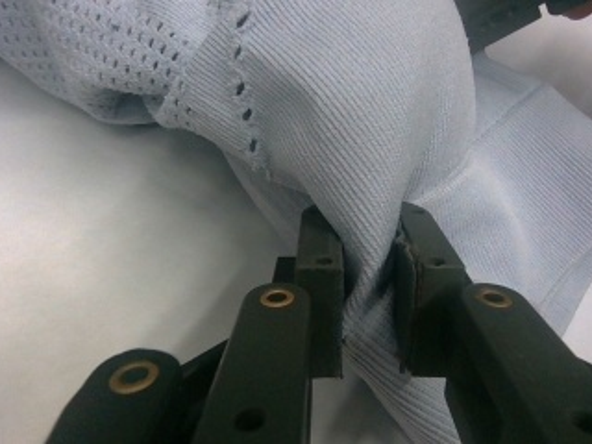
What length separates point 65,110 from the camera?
0.509 feet

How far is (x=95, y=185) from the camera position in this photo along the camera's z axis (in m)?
0.141

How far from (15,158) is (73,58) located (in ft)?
0.184

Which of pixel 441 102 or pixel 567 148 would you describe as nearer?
pixel 441 102

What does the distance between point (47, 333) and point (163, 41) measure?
0.280 feet

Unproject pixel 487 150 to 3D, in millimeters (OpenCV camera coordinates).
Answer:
(80, -30, 162)

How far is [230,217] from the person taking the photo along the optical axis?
0.137 meters

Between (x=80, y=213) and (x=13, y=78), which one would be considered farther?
(x=13, y=78)

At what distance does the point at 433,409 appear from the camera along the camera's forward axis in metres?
0.088

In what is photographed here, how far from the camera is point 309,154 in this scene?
0.085 metres

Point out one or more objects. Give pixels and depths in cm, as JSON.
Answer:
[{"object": "cloth", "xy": [369, 119], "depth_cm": 8.3}]

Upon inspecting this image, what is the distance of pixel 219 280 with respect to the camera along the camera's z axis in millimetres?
130

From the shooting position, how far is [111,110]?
14.2 centimetres

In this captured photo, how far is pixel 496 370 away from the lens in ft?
0.182

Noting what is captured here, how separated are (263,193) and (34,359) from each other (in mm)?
76

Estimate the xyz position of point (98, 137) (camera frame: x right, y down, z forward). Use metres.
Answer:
(-0.071, -0.031, 0.151)

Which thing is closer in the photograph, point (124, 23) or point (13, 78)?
point (124, 23)

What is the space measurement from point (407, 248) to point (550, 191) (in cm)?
11.1
